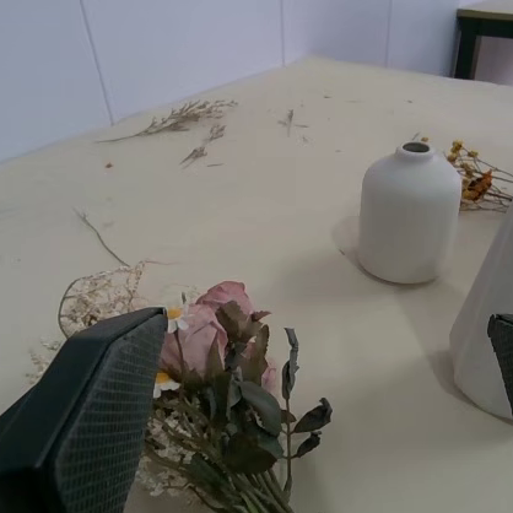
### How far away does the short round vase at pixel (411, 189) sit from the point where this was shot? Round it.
33 cm

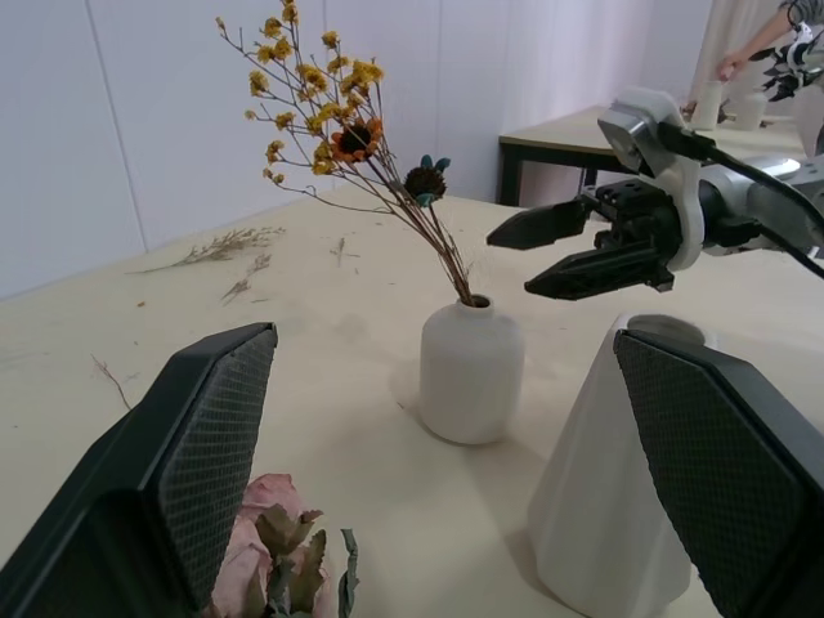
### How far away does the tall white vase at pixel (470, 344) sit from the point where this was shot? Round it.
33 cm

